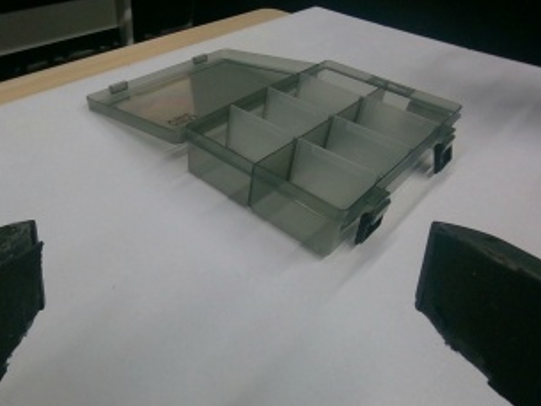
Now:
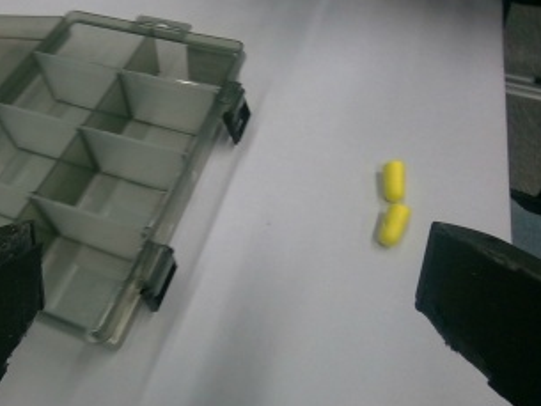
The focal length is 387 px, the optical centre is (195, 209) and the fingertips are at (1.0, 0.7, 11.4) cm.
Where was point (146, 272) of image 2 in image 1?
[373, 201]
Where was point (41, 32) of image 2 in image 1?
[293, 70]
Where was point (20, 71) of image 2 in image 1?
[287, 81]
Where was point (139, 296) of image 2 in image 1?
[358, 219]
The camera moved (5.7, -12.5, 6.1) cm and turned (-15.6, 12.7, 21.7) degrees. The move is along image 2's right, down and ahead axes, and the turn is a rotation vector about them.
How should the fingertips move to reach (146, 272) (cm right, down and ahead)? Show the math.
Same point in image 1: (373, 201)
Lens distortion: small
With the camera's turn undone = (373, 201) rotated by (15.6, -12.7, -21.7) degrees = (252, 49)
Parallax in y = 49 - 272 = -223 px
Pixels from centre = 49 - 209 = -160 px
Depth = (focal length · move down - pixels from centre · move ahead) / parallax = (387 · (-12.5) - (-160) · 6.1) / (-223) = (-4837.5 - (-976)) / (-223) = -3861.5 / (-223) = 17.3 cm
Right of the camera = (x - centre x) · depth / focal length = (146 - 195) · 17.3 / 387 = -2.2 cm
Down from the camera = (y - centre y) · depth / focal length = (272 - 209) · 17.3 / 387 = 2.8 cm
From the fingertips = (right, down, depth) - fingertips = (-2.2, 2.8, 17.3) - (1.0, 0.7, 11.4) = (-3.2, 2.1, 5.9) cm
Would the fingertips close on that exact spot? no
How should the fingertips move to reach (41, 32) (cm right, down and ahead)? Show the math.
Same point in image 1: (293, 70)
Lens distortion: small
With the camera's turn undone = (293, 70) rotated by (15.6, -12.7, -21.7) degrees = (127, -75)
Parallax in y = -75 - 32 = -107 px
Pixels from centre = -75 - 209 = -284 px
Depth = (focal length · move down - pixels from centre · move ahead) / parallax = (387 · (-12.5) - (-284) · 6.1) / (-107) = (-4837.5 - (-1732.4)) / (-107) = -3105.1 / (-107) = 29.0 cm
Right of the camera ≈ -11.7 cm
Down from the camera ≈ -13.4 cm
From the fingertips = (right, down, depth) - fingertips = (-11.7, -13.4, 29.0) - (1.0, 0.7, 11.4) = (-12.7, -14.1, 17.6) cm
Would the fingertips close on that exact spot? no
